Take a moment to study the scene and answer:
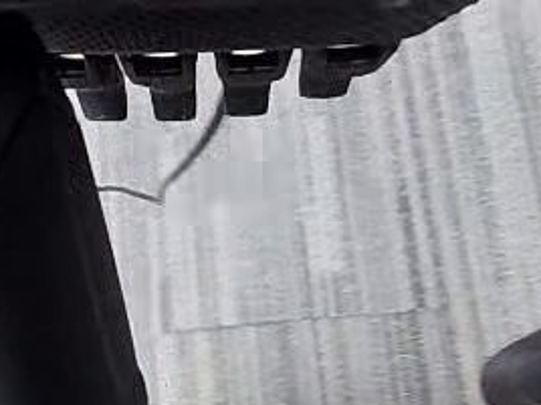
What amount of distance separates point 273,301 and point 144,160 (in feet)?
0.79

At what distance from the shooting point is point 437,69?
626 millimetres

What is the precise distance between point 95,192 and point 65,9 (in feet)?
0.08

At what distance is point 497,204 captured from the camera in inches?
23.16

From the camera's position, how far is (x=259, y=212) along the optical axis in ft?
2.20

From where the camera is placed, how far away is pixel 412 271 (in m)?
0.60

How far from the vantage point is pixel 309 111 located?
66.7cm

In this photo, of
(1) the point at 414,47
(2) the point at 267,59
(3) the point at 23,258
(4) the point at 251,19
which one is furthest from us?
(1) the point at 414,47

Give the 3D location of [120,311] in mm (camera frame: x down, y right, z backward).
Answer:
(14, -19, -75)

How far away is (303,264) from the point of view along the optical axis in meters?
0.64

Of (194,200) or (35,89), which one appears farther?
(194,200)

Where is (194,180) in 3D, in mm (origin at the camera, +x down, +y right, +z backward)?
(-26, -89, -708)

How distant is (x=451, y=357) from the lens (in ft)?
1.91

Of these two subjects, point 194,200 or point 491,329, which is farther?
point 194,200

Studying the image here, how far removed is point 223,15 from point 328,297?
57.3 cm

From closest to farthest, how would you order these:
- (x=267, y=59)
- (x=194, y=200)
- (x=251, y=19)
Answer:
1. (x=251, y=19)
2. (x=267, y=59)
3. (x=194, y=200)

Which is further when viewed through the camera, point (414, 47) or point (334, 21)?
point (414, 47)

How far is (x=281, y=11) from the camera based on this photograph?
70 mm

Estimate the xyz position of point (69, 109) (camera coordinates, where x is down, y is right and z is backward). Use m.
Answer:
(-0.011, -0.023, -0.067)

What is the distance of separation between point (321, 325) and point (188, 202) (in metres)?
0.21

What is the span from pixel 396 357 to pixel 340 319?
0.06m

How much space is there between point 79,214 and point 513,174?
0.58 meters

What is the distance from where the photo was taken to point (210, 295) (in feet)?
2.22
